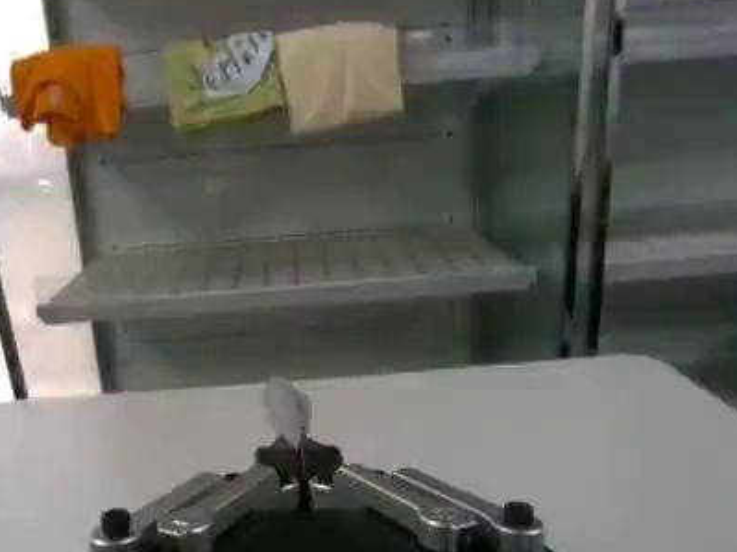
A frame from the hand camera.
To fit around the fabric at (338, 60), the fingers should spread 18.4 cm.
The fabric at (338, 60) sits 97.8 cm from the camera.
